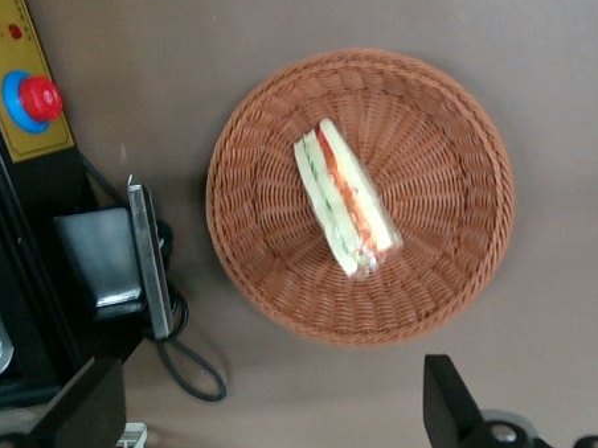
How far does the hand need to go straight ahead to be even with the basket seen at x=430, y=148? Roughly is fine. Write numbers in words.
thirty-six centimetres

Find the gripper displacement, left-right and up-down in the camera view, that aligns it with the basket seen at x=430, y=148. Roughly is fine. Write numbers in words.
ten centimetres to the right; four centimetres up

